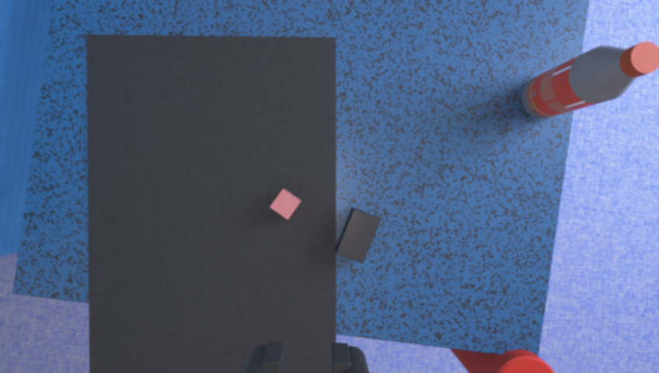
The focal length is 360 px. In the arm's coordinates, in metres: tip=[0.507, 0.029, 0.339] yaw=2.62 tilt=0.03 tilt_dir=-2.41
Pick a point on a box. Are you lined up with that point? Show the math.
Box: pixel (357, 235)
Spot straight below the gripper: (313, 245)
Gap right in the image ≈ 0.056 m
Gap up in the image ≈ 0.018 m
Image right, in the arm's axes = (cos(yaw), sin(yaw)) = (cos(2.62), sin(2.62)) = (-0.867, 0.498)
Image up, in the arm's axes = (-sin(yaw), cos(yaw)) = (-0.498, -0.867)
Move = gap right × image right + gap up × image up = 0.056 × (-0.867, 0.498) + 0.018 × (-0.498, -0.867) = (-0.058, 0.012) m
New position = tip + move = (0.507, 0.029) + (-0.058, 0.012) = (0.449, 0.041) m
Length of the move = √((-0.058)² + 0.012²) = 0.059 m
Lined up (within 0.02 m)? 0.059 ≥ 0.02, so no
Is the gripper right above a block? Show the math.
Block: pixel (285, 203)
Spot straight below the gripper: (313, 245)
Gap right in the image ≈ -0.037 m
Gap up in the image ≈ 0.056 m
Image right, in the arm's axes = (cos(yaw), sin(yaw)) = (cos(2.62), sin(2.62)) = (-0.867, 0.498)
Image up, in the arm's axes = (-sin(yaw), cos(yaw)) = (-0.498, -0.867)
Move = gap right × image right + gap up × image up = -0.037 × (-0.867, 0.498) + 0.056 × (-0.498, -0.867) = (0.004, -0.067) m
New position = tip + move = (0.507, 0.029) + (0.004, -0.067) = (0.511, -0.038) m
Length of the move = √(0.004² + (-0.067)²) = 0.067 m
Lined up (within 0.02 m)? 0.067 ≥ 0.02, so no
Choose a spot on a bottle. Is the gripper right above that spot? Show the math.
Bottle: pixel (588, 79)
Spot straight below the gripper: (313, 245)
Gap right in the image ≈ 0.286 m
Gap up in the image ≈ 0.199 m
Image right, in the arm's axes = (cos(yaw), sin(yaw)) = (cos(2.62), sin(2.62)) = (-0.867, 0.498)
Image up, in the arm's axes = (-sin(yaw), cos(yaw)) = (-0.498, -0.867)
Move = gap right × image right + gap up × image up = 0.286 × (-0.867, 0.498) + 0.199 × (-0.498, -0.867) = (-0.347, -0.030) m
New position = tip + move = (0.507, 0.029) + (-0.347, -0.030) = (0.160, -0.001) m
Length of the move = √((-0.347)² + (-0.030)²) = 0.348 m
Lined up (within 0.02 m)? 0.348 ≥ 0.02, so no
